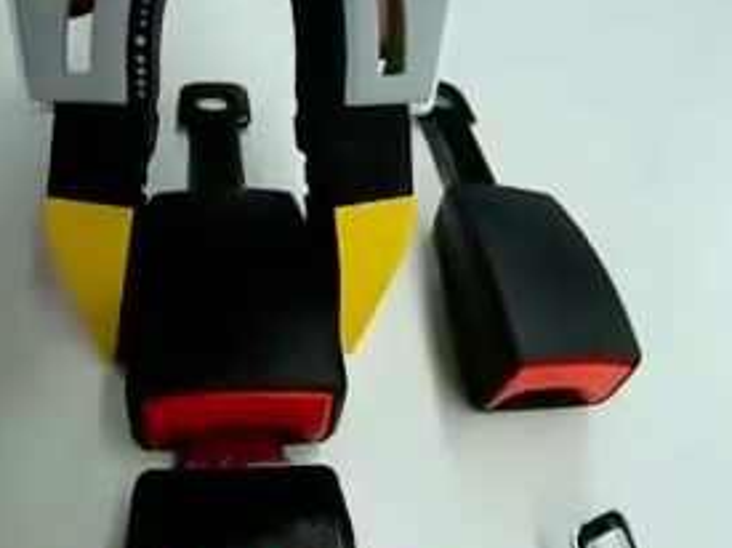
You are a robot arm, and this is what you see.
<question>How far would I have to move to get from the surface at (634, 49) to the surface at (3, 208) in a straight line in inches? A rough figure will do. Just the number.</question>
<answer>17</answer>
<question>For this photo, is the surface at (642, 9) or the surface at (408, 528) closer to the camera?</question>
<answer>surface at (408, 528)</answer>
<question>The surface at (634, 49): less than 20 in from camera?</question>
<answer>Yes.</answer>
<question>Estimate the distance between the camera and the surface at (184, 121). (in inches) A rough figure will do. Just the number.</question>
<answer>8</answer>
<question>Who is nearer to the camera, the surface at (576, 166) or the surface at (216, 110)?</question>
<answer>surface at (216, 110)</answer>
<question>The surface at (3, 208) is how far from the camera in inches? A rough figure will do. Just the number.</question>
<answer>7</answer>
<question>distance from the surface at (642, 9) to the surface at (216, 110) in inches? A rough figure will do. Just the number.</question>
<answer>19</answer>
